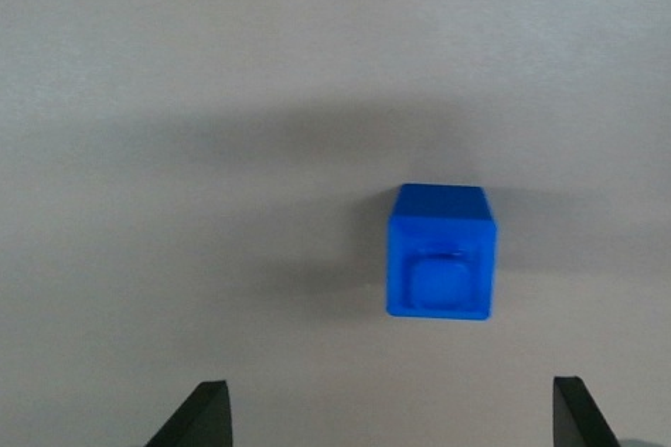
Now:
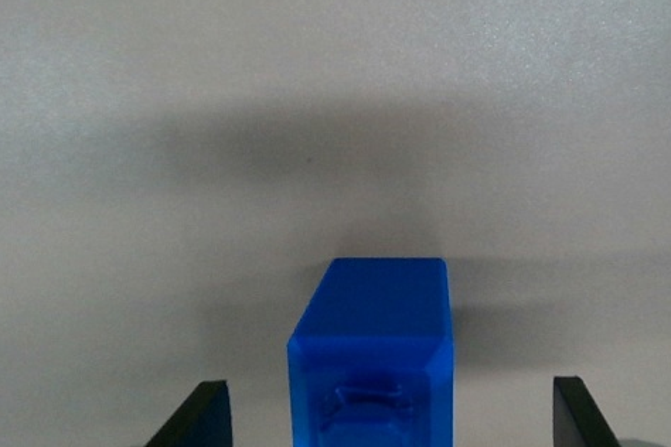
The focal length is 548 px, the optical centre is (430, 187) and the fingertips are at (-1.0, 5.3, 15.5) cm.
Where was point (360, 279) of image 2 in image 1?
[427, 191]
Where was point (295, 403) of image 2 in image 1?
[391, 258]
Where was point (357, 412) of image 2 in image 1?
[434, 261]
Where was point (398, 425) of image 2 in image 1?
[464, 265]
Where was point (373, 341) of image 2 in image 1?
[444, 221]
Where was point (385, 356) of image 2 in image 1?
[452, 231]
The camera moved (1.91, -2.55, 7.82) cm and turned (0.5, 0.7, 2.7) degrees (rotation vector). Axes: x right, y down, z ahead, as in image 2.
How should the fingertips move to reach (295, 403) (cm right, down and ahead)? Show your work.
Same point in image 1: (391, 258)
Lens distortion: small
With the camera's turn undone = (391, 258) rotated by (-0.5, -0.7, -2.7) degrees = (388, 265)
Shift in y = 265 - 403 = -138 px
Pixels from centre = 265 - 187 = 78 px
Depth = (focal length × move down - pixels from centre × move ahead) / shift = (548 × (-2.55) - 78 × 7.82) / (-138) = (-1397.4 - 609.96) / (-138) = -2007.36 / (-138) = 14.5 cm
Right of the camera = (x - centre x) × depth / focal length = (295 - 430) × 14.5 / 548 = -3.6 cm
Down from the camera = (y - centre y) × depth / focal length = (403 - 187) × 14.5 / 548 = 5.7 cm
From the fingertips = (right, down, depth) - fingertips = (-3.6, 5.7, 14.5) - (-1.0, 5.3, 15.5) = (-2.6, 0.4, -1.0) cm
Would closing now pinch that exact spot? maybe
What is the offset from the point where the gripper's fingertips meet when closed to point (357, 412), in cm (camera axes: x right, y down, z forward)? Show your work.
Same point in image 1: (434, 261)
Lens distortion: small
With the camera's turn undone = (434, 261) rotated by (-0.5, -0.7, -2.7) degrees = (431, 266)
Shift in y = 266 - 412 = -146 px
Pixels from centre = 266 - 187 = 79 px
Depth = (focal length × move down - pixels from centre × move ahead) / shift = (548 × (-2.55) - 79 × 7.82) / (-146) = (-1397.4 - 617.78) / (-146) = -2015.18 / (-146) = 13.8 cm
Right of the camera = (x - centre x) × depth / focal length = (357 - 430) × 13.8 / 548 = -1.8 cm
Down from the camera = (y - centre y) × depth / focal length = (412 - 187) × 13.8 / 548 = 5.7 cm
From the fingertips = (right, down, depth) - fingertips = (-1.8, 5.7, 13.8) - (-1.0, 5.3, 15.5) = (-0.8, 0.4, -1.7) cm
Would closing now pinch that exact spot? yes
